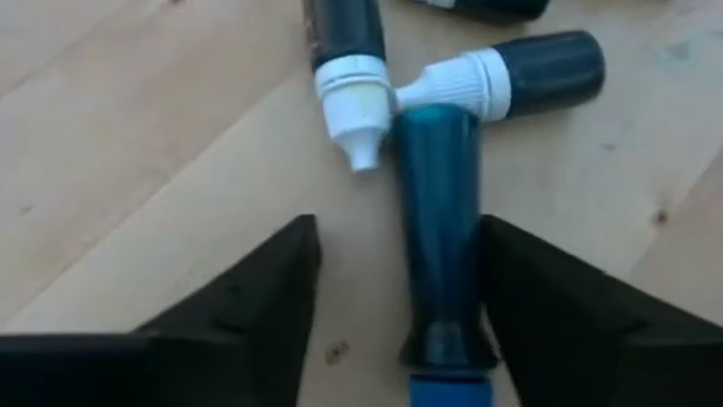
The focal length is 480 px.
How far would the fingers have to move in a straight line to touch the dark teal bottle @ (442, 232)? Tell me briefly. The dark teal bottle @ (442, 232) is located 0.016 m from the end effector's fingertips.
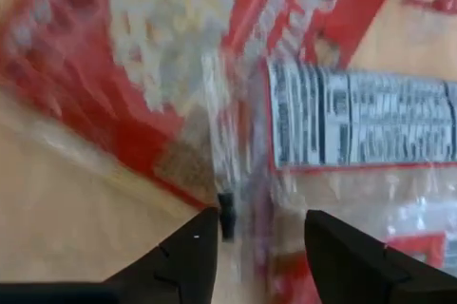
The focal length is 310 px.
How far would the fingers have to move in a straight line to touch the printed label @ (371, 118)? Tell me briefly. The printed label @ (371, 118) is located 0.057 m from the end effector's fingertips.
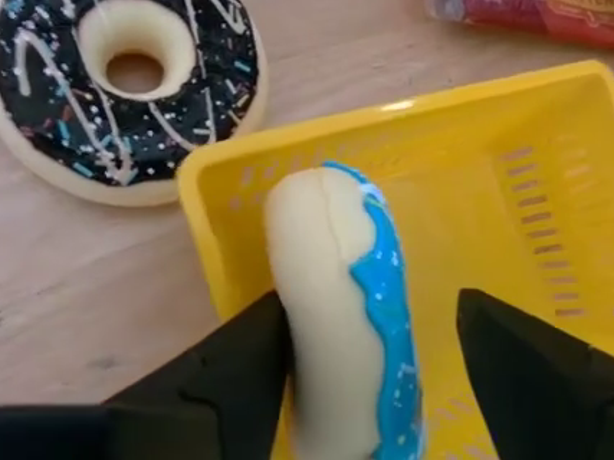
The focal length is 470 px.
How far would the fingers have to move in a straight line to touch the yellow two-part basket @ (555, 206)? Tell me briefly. The yellow two-part basket @ (555, 206) is located 0.114 m from the end effector's fingertips.
